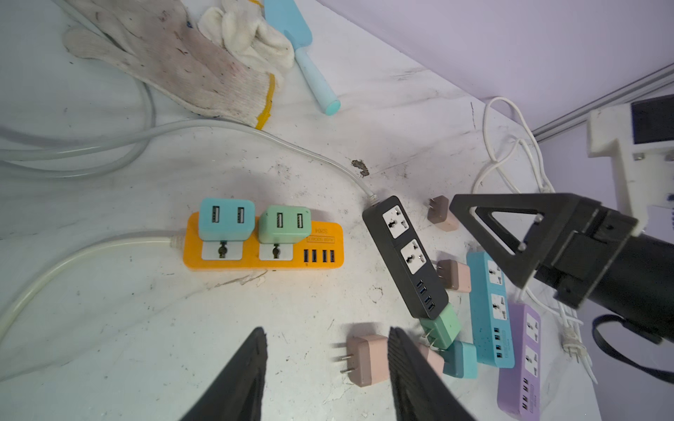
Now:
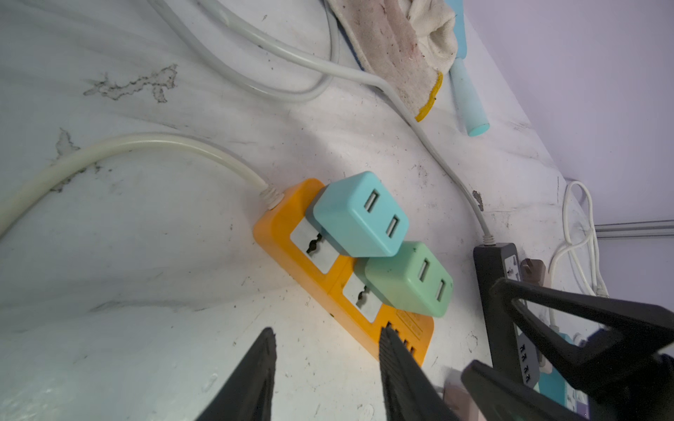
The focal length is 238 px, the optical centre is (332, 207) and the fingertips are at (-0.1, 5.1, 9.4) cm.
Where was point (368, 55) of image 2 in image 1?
[183, 95]
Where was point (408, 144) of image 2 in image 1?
[259, 150]
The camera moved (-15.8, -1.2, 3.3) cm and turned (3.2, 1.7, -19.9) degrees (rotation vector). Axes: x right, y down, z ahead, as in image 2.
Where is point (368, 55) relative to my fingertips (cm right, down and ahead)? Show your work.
Same point in image 1: (183, 95)
Lens distortion: small
With the camera's turn undone = (183, 95) rotated by (-3.2, -1.7, 19.9) degrees = (222, 65)
Shift in x = 222 − 368 = -146 px
Pixels from centre = 222 − 332 = -110 px
Depth = (focal length × move right − pixels from centre × move ahead) ÷ shift = (238 × (-15.8) − (-110) × 3.3) ÷ (-146) = (-3760.4 − (-363)) ÷ (-146) = -3397.4 ÷ (-146) = 23.3 cm
Right of the camera ≈ 3.5 cm
Down from the camera ≈ -14.0 cm
Offset = (right, down, depth) − fingertips = (3.5, -14.0, 23.3) − (-0.1, 5.1, 9.4) = (3.6, -19.1, 13.9) cm
Between the fingers? no
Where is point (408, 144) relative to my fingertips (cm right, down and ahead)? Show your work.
Same point in image 1: (259, 150)
Lens distortion: small
With the camera's turn undone = (259, 150) rotated by (-3.2, -1.7, 19.9) degrees = (274, 141)
Shift in x = 274 − 408 = -134 px
Pixels from centre = 274 − 332 = -58 px
Depth = (focal length × move right − pixels from centre × move ahead) ÷ shift = (238 × (-15.8) − (-58) × 3.3) ÷ (-134) = (-3760.4 − (-191.4)) ÷ (-134) = -3569 ÷ (-134) = 26.6 cm
Right of the camera ≈ 8.6 cm
Down from the camera ≈ -6.6 cm
Offset = (right, down, depth) − fingertips = (8.6, -6.6, 26.6) − (-0.1, 5.1, 9.4) = (8.7, -11.7, 17.2) cm
Between the fingers? no
